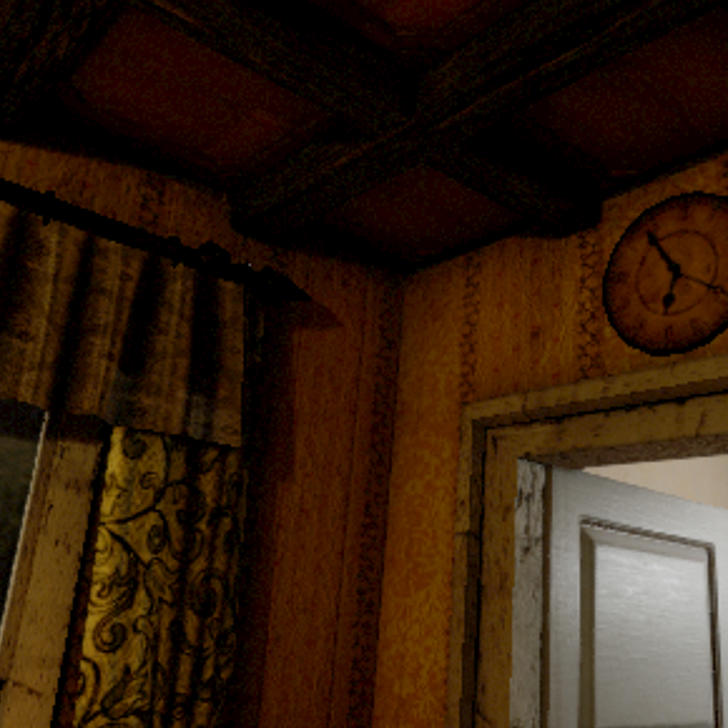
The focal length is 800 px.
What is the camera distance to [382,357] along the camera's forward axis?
2.97 m

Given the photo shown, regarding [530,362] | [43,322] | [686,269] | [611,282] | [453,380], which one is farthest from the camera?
[453,380]

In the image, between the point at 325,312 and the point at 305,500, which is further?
the point at 325,312

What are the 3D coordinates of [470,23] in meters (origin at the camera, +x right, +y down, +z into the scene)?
(0.24, -0.77, 1.80)

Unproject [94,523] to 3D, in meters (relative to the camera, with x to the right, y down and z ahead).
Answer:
(-0.73, 0.43, 2.20)

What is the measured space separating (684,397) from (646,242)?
0.48 metres

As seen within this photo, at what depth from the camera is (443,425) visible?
274 centimetres

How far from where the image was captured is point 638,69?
74.5 inches

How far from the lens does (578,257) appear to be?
2445mm

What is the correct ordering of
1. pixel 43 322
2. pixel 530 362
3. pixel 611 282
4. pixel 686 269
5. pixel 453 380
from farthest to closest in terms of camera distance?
pixel 453 380, pixel 530 362, pixel 611 282, pixel 686 269, pixel 43 322

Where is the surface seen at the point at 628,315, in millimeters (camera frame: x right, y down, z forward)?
(748, -138, 2240)

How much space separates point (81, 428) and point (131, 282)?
0.42 metres

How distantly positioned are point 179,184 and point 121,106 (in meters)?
0.35

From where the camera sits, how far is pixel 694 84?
1926mm

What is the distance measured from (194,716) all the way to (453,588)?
822 millimetres

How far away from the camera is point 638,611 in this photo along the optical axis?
8.62 feet

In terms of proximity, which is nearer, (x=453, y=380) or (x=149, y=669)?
(x=149, y=669)

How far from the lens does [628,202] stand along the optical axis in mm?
2345

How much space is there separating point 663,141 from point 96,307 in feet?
5.18

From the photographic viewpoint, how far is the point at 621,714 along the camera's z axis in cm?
248

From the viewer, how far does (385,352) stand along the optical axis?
2977 millimetres

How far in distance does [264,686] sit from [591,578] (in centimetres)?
106

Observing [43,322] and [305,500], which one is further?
[305,500]
